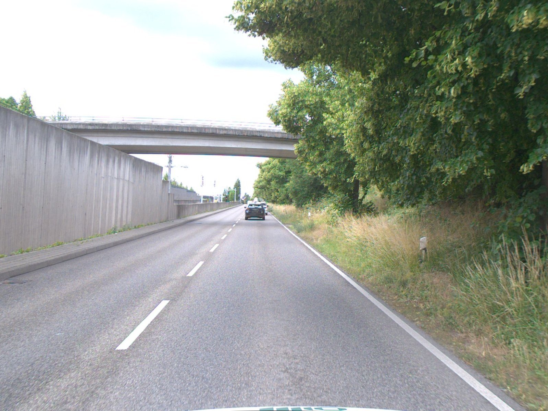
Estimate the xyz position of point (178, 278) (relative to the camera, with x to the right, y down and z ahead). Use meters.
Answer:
(-1.99, 1.44, 11.51)

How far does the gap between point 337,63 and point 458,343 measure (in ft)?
19.7

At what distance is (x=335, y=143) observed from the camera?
21730 millimetres

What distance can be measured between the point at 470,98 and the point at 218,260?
9698 mm

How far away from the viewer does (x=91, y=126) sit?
36973mm

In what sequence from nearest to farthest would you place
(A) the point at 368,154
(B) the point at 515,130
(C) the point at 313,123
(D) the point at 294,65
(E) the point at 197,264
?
(B) the point at 515,130, (D) the point at 294,65, (A) the point at 368,154, (E) the point at 197,264, (C) the point at 313,123

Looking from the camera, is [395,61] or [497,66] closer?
[497,66]

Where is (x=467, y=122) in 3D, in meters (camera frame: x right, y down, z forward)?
(2.61, -1.06, 7.46)

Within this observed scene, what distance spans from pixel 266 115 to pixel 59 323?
16.6 meters

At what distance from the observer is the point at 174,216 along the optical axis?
3938 cm

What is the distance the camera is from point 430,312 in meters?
7.97

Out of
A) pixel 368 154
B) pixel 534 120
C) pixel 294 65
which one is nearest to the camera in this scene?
pixel 534 120

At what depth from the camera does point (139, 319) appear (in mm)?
7438

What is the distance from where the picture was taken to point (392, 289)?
9.96 m

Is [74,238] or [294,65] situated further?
[74,238]

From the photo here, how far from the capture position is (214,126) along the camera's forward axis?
124 ft

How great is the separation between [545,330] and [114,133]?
3502 centimetres

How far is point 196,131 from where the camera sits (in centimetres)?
3719

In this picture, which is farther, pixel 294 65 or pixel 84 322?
pixel 294 65

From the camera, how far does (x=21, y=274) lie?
1140 centimetres

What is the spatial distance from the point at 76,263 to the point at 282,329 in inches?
347

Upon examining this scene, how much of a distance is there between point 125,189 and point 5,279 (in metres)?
14.2

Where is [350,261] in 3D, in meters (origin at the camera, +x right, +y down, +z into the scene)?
(2.02, 1.42, 14.63)
